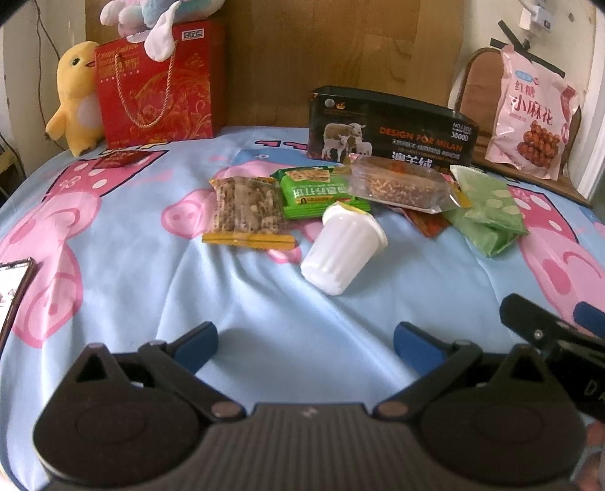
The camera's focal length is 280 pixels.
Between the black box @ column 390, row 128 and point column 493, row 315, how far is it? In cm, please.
21.3 centimeters
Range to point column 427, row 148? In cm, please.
27.6 centimeters
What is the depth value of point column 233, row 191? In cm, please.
21.3 centimeters
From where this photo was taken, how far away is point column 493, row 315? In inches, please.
6.5 inches
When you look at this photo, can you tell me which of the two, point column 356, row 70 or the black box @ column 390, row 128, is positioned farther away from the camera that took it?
Point column 356, row 70
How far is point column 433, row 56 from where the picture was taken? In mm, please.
366 millimeters
